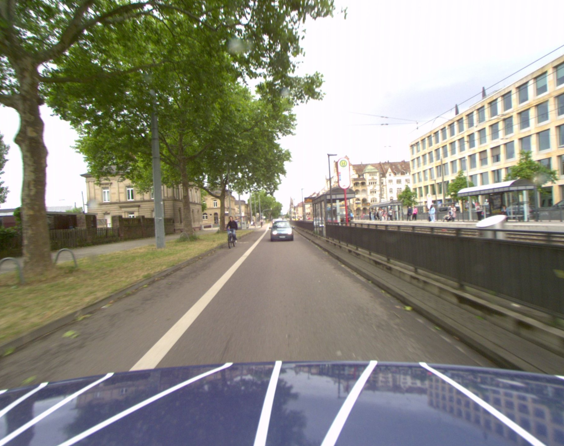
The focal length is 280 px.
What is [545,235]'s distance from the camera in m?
14.4

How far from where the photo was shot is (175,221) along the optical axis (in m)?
41.7

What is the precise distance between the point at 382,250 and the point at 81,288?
781cm

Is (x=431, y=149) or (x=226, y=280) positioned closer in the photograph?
(x=226, y=280)

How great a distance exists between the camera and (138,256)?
1411 cm

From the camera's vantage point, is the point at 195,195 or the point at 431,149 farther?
the point at 431,149

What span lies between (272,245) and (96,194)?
3658 centimetres

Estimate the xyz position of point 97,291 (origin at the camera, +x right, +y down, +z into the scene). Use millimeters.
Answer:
(-4405, 1628, 6627)

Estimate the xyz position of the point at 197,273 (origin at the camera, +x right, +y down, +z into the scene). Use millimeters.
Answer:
(-2739, 1640, 9041)

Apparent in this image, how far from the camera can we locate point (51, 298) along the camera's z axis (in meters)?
6.24

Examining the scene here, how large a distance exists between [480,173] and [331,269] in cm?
5318

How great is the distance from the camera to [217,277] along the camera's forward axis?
832 centimetres

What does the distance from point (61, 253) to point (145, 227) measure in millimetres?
24962

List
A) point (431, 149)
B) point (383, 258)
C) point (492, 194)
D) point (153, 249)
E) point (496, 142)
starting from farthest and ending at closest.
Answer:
1. point (431, 149)
2. point (496, 142)
3. point (492, 194)
4. point (153, 249)
5. point (383, 258)

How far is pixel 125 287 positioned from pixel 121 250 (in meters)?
13.7

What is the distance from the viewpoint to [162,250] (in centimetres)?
1661

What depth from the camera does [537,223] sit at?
18.1 metres

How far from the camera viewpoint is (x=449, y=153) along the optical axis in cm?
5767

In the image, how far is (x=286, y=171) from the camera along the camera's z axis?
3204 cm

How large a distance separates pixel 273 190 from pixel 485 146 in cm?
3743

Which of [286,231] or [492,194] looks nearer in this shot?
[286,231]

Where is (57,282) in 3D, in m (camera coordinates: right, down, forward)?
(-6.11, 1.62, 7.57)

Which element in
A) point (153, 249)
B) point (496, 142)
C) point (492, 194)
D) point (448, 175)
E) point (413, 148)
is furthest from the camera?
point (413, 148)
